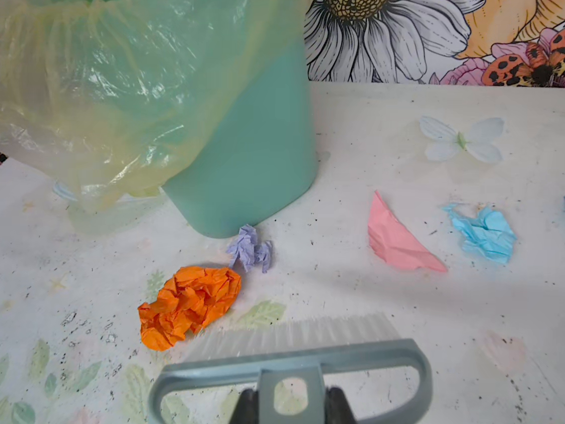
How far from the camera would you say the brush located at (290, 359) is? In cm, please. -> 9.9 cm.
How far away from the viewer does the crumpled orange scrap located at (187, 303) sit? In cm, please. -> 36.3 cm.
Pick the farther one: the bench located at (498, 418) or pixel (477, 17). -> Pixel (477, 17).
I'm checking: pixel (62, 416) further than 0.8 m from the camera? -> No.
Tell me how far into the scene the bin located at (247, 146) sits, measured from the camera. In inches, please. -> 13.1 in.
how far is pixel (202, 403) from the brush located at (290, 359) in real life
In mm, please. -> 265 mm.
